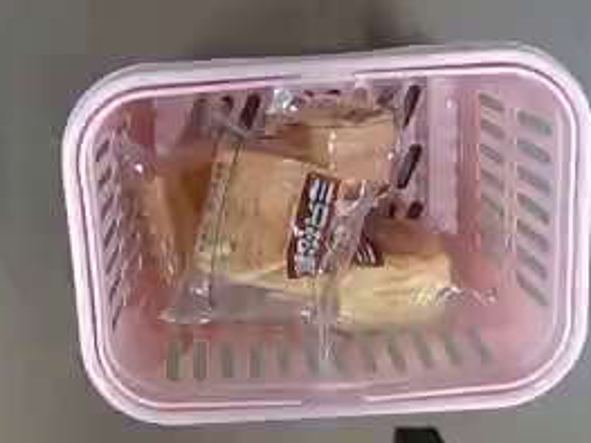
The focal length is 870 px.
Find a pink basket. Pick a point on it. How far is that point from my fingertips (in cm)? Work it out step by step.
Where the fingertips would meet: at (148, 435), depth ≈ 15.6 cm
Pink basket: at (499, 120), depth ≈ 52.5 cm
Forward = object depth - fingertip depth = 52.5 - 15.6 = 36.9 cm
Right of the fingertips ≈ 19.2 cm
Down from the fingertips ≈ -6.0 cm
Distance = √(forward² + right² + down²) = √(36.9² + 19.2² + (-6.0)²) = 42.0 cm
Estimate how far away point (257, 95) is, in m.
0.535
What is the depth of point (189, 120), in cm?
59.9
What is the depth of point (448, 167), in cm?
58.9
